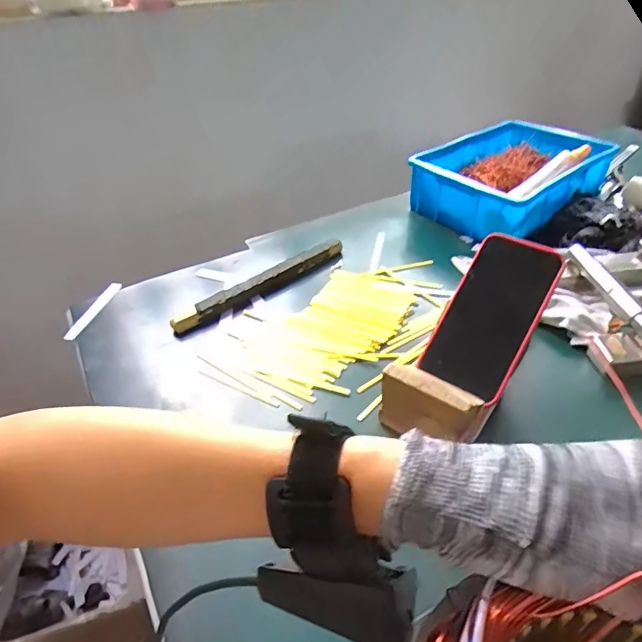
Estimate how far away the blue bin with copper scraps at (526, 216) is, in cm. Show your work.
Edge pixels: (408, 161), (620, 148)
Real size ≈ 34.9 cm
Size in pixels = √((620 − 408)² + (161 − 148)²) = 212 px
Focal length ≈ 480 px
Distance from the camera = focal length × real size ÷ size in pixels = 480 × 34.9 ÷ 212 = 79.0 cm
